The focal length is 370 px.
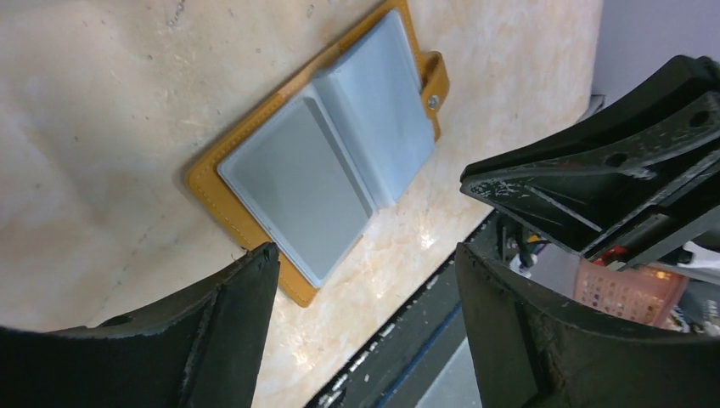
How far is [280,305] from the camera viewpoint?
0.203m

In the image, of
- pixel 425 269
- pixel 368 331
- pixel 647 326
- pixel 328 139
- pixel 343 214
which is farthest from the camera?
pixel 425 269

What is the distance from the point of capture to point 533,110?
41.3cm

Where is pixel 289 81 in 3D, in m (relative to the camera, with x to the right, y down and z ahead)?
(-0.036, -0.058, 0.173)

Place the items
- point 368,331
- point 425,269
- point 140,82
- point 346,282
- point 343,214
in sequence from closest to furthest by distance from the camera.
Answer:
point 140,82
point 343,214
point 346,282
point 368,331
point 425,269

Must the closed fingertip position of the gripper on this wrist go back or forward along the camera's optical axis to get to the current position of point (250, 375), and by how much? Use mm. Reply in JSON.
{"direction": "back", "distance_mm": 36}

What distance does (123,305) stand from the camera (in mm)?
142

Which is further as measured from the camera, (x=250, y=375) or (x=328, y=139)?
(x=328, y=139)

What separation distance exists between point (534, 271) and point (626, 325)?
1.767 feet

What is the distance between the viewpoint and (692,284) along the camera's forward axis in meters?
0.673

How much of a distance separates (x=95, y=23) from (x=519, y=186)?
200 millimetres

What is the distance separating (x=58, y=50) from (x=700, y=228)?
266mm

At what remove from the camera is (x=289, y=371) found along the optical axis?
0.221m

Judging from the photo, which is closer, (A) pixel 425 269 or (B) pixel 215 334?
(B) pixel 215 334

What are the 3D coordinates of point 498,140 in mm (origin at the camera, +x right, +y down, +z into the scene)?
(131, -63, 362)

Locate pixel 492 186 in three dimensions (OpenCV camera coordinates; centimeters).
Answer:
(7.3, -1.0, 21.1)

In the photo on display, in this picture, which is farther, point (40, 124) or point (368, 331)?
point (368, 331)

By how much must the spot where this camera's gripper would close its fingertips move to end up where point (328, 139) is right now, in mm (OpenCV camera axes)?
(-19, -52, 38)

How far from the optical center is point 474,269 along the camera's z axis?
0.402ft

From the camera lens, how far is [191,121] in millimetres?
144

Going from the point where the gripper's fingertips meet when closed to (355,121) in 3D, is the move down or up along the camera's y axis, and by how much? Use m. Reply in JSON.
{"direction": "up", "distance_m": 0.062}

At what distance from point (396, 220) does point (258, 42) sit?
0.498ft

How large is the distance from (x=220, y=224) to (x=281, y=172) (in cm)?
3.6

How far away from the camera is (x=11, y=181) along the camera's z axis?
0.110 m

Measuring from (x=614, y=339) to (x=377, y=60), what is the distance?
0.171m

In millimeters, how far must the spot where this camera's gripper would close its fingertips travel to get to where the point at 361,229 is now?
74

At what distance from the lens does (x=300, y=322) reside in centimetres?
21.8
